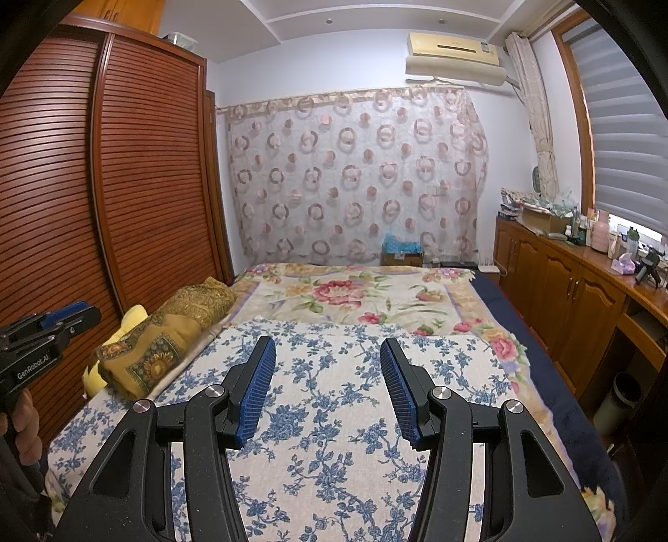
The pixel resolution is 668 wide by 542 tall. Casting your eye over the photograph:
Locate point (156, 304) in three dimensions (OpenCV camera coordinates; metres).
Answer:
(-0.729, 0.118, 0.924)

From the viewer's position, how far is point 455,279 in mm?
1285

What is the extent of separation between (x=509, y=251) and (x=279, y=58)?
2576 millimetres

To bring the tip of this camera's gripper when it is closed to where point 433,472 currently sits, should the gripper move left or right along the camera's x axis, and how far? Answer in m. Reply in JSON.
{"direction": "right", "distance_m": 0.025}

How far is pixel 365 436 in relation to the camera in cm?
25.5

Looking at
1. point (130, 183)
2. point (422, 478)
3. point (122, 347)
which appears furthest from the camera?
point (130, 183)

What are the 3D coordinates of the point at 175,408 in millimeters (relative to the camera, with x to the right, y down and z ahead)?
(-52, 45, 68)

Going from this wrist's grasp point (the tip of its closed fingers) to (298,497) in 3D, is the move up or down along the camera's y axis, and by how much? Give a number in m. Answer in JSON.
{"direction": "down", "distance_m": 0.181}

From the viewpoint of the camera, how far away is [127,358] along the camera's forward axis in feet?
1.077

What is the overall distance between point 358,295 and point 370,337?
78.7 centimetres

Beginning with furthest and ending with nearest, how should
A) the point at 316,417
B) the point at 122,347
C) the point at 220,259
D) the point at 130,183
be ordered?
the point at 220,259 > the point at 130,183 > the point at 122,347 > the point at 316,417

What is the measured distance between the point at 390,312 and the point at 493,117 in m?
1.949

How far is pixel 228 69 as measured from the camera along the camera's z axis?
5.718ft

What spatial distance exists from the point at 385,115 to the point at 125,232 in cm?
194.7

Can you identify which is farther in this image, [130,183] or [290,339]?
[130,183]

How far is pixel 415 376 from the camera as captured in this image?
84mm

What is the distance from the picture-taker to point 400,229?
6.751 ft

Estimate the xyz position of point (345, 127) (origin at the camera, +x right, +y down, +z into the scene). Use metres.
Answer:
(0.151, -1.216, 1.830)

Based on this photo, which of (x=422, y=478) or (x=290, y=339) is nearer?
(x=422, y=478)

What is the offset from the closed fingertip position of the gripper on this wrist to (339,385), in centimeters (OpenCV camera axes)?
(1.6, 11.6, 21.3)

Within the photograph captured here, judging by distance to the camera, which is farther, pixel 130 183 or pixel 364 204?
pixel 364 204

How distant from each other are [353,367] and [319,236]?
189.8 cm

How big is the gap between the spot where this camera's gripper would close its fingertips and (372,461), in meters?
0.192

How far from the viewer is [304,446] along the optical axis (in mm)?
247

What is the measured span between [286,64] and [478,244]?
7.676ft

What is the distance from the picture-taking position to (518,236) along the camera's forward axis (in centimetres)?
149.1

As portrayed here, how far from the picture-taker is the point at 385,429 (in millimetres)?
261
